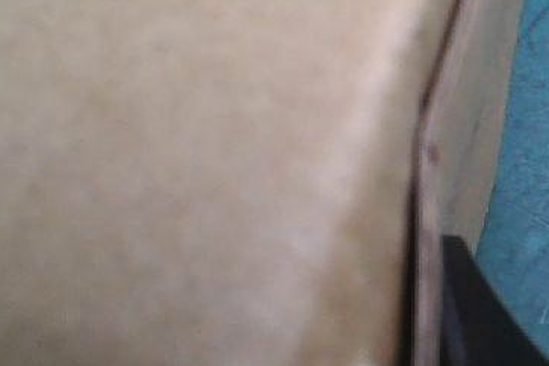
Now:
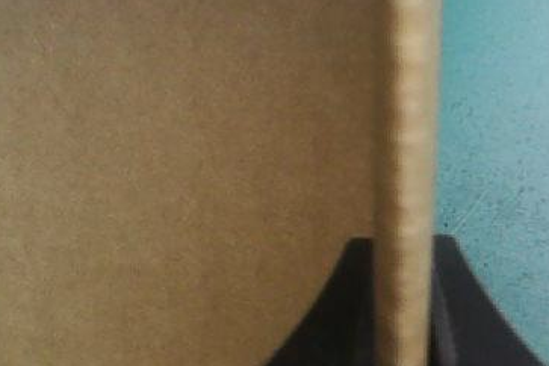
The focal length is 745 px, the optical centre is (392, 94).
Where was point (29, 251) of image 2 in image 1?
out of view
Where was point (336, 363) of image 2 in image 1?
on the gripper
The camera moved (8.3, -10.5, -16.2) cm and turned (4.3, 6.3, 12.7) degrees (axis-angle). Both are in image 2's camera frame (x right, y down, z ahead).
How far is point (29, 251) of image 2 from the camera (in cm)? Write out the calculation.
In image 1: out of view, so can't triangulate
Depth by eye: about 18.4 cm
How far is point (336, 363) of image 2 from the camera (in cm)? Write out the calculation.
In image 1: it moves with the camera, so can't triangulate
Depth by eye: about 8.2 cm
